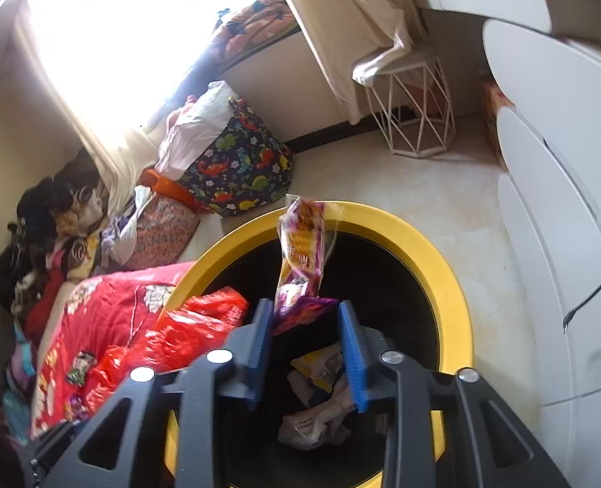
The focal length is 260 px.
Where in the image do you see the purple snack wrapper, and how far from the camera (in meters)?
(301, 262), 0.133 meters

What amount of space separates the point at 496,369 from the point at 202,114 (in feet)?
4.28

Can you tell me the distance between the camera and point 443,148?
35.64 inches

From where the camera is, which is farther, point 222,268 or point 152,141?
point 152,141

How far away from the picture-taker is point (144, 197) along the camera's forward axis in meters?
1.32

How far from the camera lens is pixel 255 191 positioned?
1188mm

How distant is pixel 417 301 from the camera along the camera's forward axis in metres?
0.17

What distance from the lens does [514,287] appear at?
505 millimetres

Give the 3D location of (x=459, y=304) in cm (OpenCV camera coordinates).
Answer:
(9.1, 3.5, 12.6)

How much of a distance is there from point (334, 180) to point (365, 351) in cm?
112.2

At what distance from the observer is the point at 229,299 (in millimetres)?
163

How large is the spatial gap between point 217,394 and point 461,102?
1.31 metres

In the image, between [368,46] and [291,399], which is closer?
[291,399]

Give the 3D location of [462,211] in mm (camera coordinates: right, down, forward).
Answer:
(532, -107, 726)

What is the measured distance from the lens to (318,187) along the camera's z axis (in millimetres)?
1171

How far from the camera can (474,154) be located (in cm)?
82.6

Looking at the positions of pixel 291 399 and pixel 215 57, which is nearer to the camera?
pixel 291 399

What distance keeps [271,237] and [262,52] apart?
1181mm
